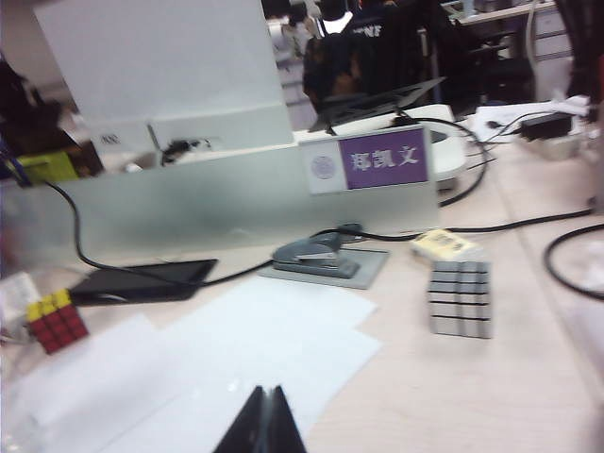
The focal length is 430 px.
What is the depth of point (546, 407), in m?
0.362
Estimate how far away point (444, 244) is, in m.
0.564
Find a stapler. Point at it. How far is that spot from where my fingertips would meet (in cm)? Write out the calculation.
Where the fingertips would meet: pixel (267, 392), depth ~ 9.6 cm
Stapler: pixel (313, 255), depth ~ 61.0 cm
Ahead = object depth - fingertip depth = 61.0 - 9.6 = 51.4 cm
Right of the fingertips ~ 1.8 cm
Down from the fingertips ~ 0.6 cm
Straight-line distance = sqrt(ahead**2 + right**2 + down**2) = sqrt(51.4**2 + 1.8**2 + 0.6**2) = 51.4 cm
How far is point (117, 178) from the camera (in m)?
0.747
